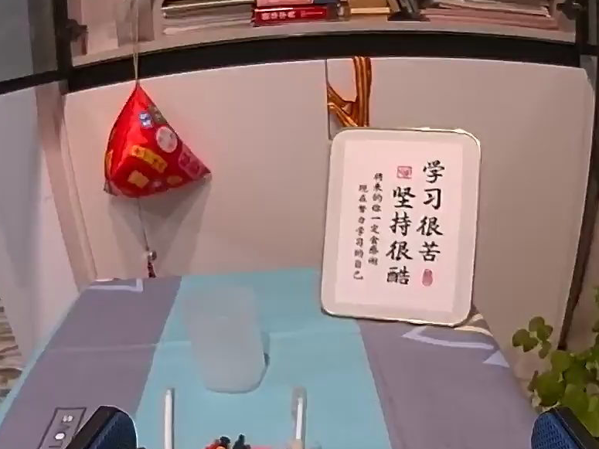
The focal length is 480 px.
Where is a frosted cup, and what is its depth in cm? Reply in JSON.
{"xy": [221, 317], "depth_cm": 43.6}
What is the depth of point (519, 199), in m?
0.907
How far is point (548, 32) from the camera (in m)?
0.775
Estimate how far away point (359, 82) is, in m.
0.794
